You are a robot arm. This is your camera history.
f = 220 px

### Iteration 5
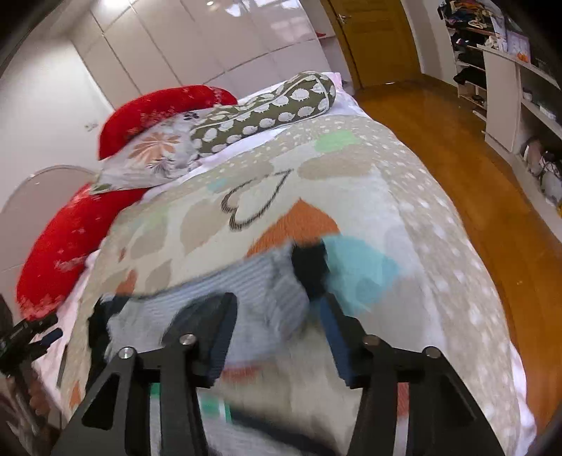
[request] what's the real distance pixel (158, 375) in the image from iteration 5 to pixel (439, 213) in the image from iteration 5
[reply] Approx. 27.3 centimetres

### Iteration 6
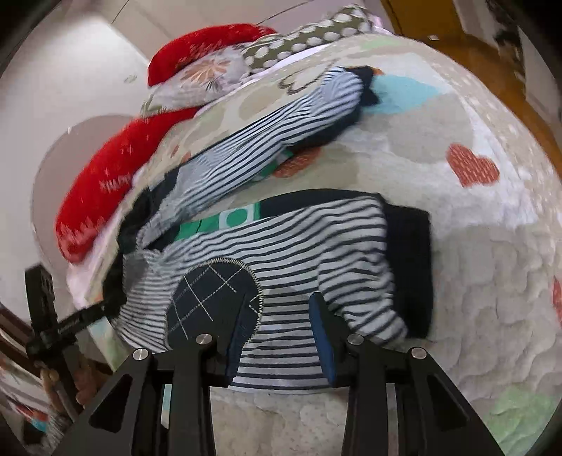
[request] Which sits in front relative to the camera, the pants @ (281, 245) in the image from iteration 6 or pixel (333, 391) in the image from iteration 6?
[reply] Pixel (333, 391) in the image from iteration 6
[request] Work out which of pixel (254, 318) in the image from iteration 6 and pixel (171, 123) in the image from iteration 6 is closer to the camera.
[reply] Pixel (254, 318) in the image from iteration 6

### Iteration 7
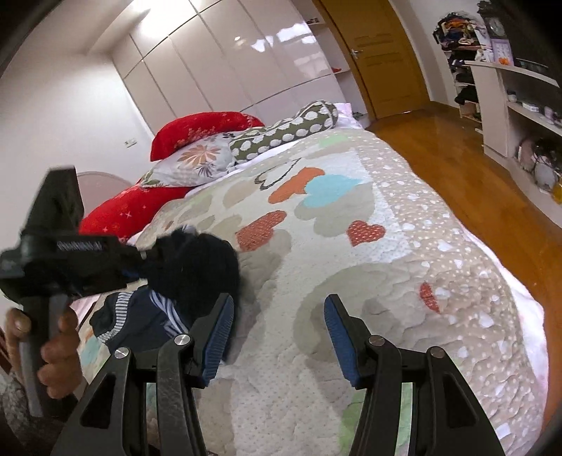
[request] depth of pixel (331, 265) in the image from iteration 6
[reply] Approx. 11.2 centimetres
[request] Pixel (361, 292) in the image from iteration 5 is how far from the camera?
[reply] Approx. 17.5 centimetres

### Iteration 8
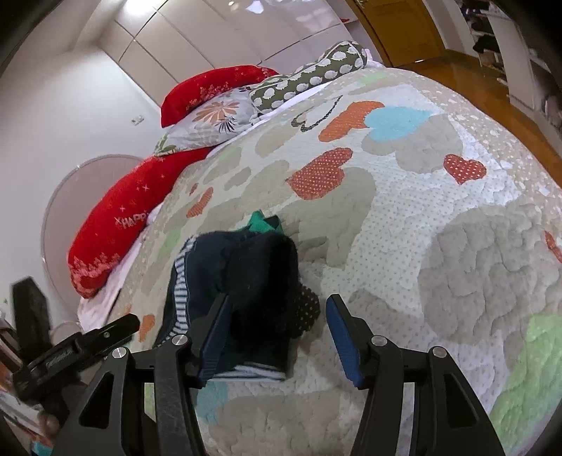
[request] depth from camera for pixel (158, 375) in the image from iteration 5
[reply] Approx. 6.0 centimetres
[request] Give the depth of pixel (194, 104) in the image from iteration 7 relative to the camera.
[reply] Approx. 184.7 centimetres
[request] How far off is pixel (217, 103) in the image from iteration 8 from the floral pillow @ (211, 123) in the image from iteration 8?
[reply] Approx. 14.2 centimetres
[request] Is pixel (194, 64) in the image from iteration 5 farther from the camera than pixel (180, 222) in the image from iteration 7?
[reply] Yes
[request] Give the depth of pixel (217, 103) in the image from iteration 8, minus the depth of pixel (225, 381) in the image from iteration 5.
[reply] 53.6 centimetres
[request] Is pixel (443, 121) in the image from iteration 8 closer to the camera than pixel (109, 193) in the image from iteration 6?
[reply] Yes
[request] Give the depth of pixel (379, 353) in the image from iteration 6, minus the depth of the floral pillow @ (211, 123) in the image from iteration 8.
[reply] -59.0 centimetres
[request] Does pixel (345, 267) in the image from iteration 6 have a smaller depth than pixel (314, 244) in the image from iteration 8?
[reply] Yes
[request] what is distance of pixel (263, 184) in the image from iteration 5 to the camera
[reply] Approx. 33.1 centimetres
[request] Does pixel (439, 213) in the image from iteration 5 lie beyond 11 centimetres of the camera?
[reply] Yes
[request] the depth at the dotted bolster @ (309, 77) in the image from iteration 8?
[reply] Approx. 50.4 centimetres
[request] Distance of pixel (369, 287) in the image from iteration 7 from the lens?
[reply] Approx. 17.5 centimetres
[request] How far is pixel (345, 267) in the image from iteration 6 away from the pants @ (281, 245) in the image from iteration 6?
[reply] Approx. 5.2 centimetres
